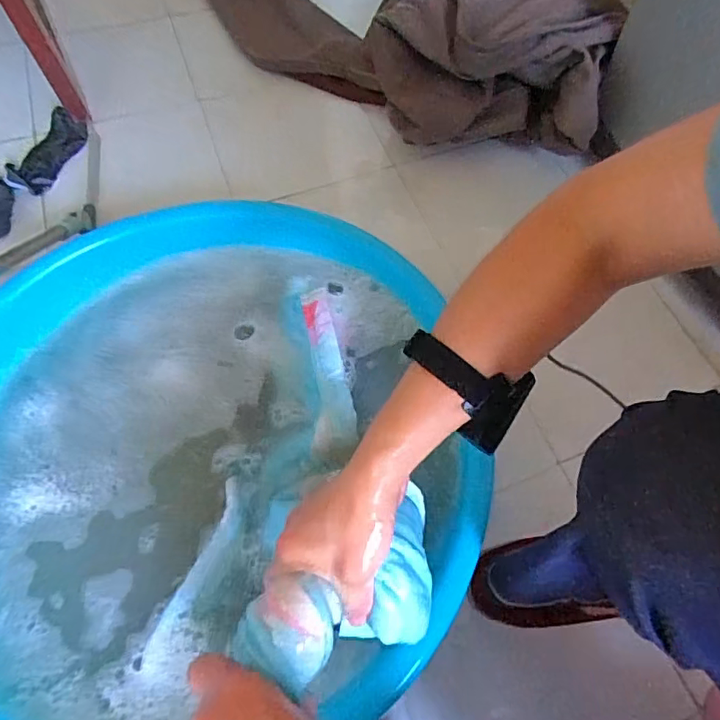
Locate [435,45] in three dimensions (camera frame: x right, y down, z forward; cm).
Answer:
(12.8, -53.2, 82.3)

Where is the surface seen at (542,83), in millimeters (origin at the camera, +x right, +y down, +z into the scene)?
(302, -458, 795)

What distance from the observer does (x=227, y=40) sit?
42.43 inches

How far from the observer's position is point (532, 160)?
864 millimetres

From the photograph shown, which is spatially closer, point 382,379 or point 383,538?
point 383,538

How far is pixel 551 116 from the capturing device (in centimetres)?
82.2

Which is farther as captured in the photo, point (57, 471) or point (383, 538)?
point (57, 471)

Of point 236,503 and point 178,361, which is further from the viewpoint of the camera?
point 178,361

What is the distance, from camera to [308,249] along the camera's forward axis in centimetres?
71.2

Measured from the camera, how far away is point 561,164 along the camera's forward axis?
86.3 cm

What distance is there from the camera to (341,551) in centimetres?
37.1

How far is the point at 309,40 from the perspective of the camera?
1.079 m

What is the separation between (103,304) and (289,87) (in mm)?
593

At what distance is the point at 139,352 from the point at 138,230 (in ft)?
0.510

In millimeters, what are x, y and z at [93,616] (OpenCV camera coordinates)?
(-252, 241, 574)

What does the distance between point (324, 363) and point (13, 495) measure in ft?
1.158

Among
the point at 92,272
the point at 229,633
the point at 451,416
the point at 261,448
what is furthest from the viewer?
the point at 92,272

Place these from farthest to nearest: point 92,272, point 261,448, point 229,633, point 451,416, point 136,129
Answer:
point 136,129 > point 92,272 > point 261,448 > point 229,633 > point 451,416

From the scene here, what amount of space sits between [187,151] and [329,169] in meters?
0.278

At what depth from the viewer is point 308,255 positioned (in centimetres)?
71.8

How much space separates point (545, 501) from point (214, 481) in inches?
16.86

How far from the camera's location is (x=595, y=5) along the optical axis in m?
0.941

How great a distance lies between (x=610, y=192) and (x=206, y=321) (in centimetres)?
53.2
